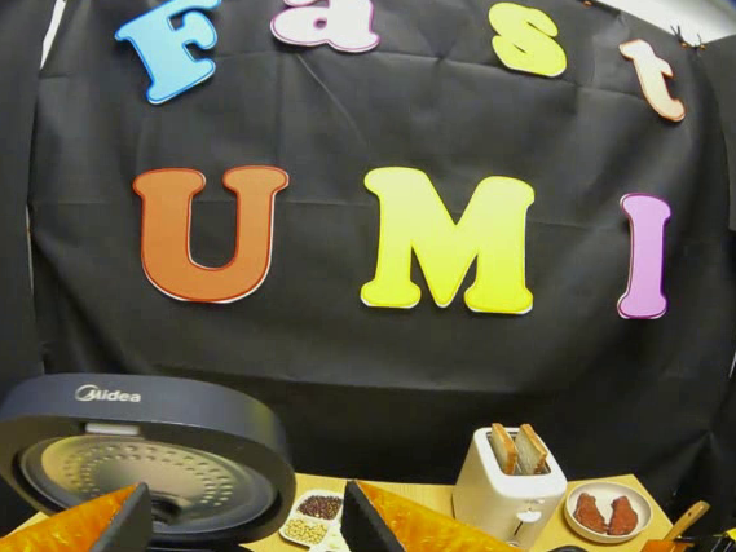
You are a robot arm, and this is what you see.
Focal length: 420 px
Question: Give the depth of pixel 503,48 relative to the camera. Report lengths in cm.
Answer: Around 75.0 centimeters

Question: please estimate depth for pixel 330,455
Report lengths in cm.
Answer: Around 77.8 centimeters

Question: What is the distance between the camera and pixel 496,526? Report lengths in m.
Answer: Around 0.434 meters

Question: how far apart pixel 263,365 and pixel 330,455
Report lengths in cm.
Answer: Around 26.0 centimeters

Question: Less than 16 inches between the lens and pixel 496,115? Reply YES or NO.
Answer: NO

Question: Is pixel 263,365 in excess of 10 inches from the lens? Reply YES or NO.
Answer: YES

